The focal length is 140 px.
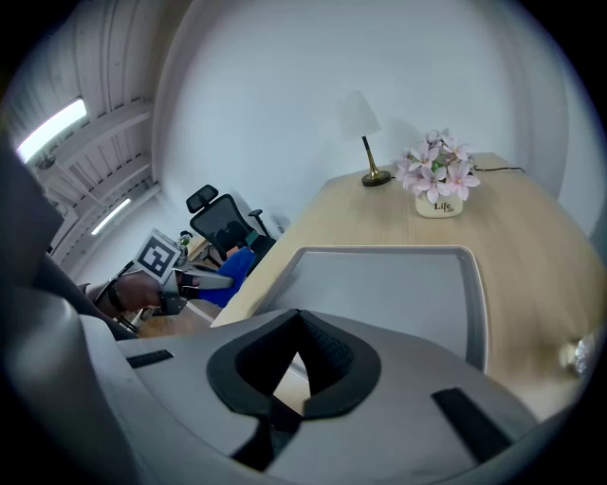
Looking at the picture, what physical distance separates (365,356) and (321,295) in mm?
228

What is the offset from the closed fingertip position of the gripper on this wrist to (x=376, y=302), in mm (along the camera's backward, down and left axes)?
(-99, 49, -130)

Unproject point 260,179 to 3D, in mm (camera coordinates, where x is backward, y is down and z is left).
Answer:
(-1200, -543, 356)

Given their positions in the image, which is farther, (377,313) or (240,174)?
(240,174)

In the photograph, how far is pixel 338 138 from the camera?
71.7 cm

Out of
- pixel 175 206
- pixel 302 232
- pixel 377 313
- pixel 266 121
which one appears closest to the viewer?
pixel 377 313

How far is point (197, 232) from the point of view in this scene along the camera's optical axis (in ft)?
4.134

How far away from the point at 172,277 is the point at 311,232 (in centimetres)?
40.8

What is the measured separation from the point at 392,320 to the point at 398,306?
0.025 meters

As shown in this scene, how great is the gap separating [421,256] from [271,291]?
32.2 centimetres

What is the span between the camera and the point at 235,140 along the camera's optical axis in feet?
3.409

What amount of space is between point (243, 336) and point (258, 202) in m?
1.466

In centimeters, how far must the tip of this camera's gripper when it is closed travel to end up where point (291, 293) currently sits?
20.9

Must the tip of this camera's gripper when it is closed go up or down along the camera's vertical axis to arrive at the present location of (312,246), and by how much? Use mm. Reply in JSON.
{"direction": "up", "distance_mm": 35}

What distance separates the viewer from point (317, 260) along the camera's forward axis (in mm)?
350

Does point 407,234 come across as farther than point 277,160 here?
No

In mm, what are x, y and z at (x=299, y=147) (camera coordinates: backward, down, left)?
(-860, -623, 7)

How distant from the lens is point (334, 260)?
0.323 metres

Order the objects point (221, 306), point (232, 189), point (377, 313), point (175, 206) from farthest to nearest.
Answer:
point (175, 206) > point (232, 189) > point (221, 306) > point (377, 313)

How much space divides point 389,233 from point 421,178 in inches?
5.82

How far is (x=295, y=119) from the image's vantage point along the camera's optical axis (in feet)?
2.448

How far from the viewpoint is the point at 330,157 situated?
0.815 m

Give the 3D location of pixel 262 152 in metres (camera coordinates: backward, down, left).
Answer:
(-1.014, -0.693, 0.301)

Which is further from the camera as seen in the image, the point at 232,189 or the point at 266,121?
the point at 232,189

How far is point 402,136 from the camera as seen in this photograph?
53.9 cm

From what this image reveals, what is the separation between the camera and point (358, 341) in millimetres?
60

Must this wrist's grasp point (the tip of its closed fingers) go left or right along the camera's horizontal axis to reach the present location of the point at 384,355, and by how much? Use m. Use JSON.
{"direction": "right", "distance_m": 0.044}
